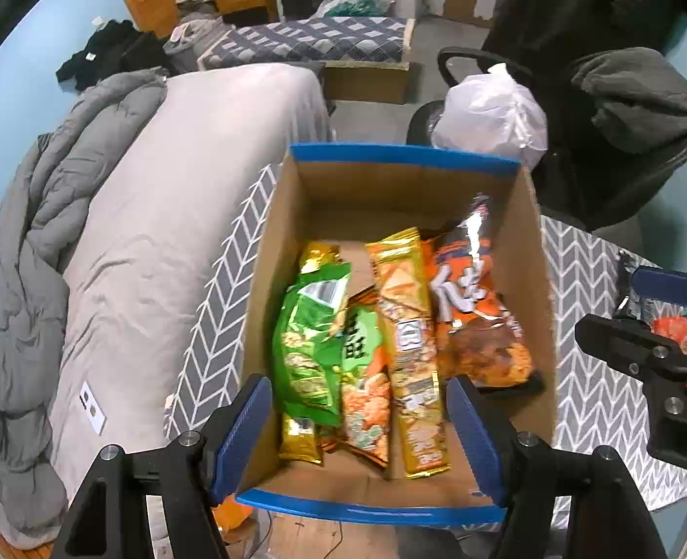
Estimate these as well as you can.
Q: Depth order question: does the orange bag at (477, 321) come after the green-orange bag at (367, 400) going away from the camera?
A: Nope.
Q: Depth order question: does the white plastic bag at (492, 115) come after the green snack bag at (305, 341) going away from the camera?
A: Yep.
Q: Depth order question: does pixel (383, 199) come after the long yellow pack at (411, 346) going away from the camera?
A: Yep.
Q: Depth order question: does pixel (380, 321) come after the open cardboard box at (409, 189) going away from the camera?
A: Nope.
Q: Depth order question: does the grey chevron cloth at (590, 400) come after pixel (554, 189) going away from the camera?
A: Nope.
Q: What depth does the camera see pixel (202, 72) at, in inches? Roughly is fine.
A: 39 inches.
